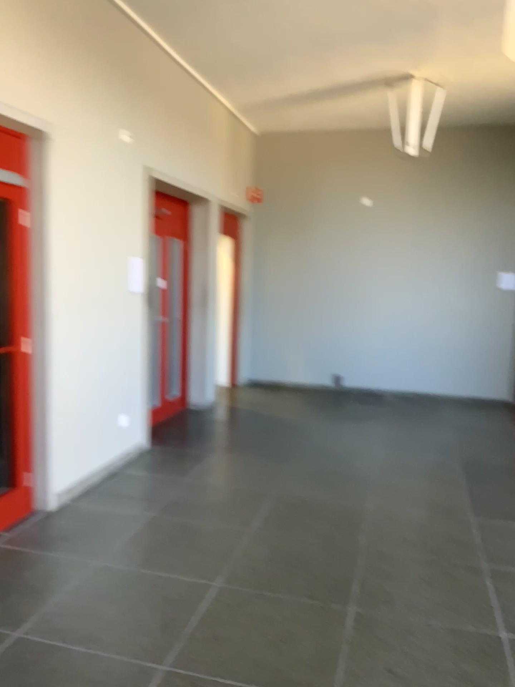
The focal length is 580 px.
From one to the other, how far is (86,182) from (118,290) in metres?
0.90

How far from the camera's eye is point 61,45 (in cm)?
361

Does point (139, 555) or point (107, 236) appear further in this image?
point (107, 236)

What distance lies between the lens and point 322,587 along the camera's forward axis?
2965mm

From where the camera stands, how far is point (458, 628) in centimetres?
268

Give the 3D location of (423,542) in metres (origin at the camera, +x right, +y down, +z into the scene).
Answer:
(1.02, 1.25, 3.51)

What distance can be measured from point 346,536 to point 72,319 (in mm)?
2267

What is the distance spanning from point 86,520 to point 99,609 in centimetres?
100

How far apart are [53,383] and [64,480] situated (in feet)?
2.27

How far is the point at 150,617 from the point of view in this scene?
8.71ft

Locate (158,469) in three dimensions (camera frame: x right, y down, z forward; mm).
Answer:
(-784, 1068, 4621)

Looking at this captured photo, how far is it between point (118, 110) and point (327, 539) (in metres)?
3.37

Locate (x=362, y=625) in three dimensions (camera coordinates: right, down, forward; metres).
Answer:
(0.49, 1.34, 2.67)

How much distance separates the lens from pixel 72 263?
386cm

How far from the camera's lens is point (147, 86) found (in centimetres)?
476

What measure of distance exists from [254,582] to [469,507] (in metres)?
1.86

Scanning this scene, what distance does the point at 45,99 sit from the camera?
3.48 m

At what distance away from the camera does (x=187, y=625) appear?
2.61 m

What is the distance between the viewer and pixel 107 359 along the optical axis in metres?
4.44
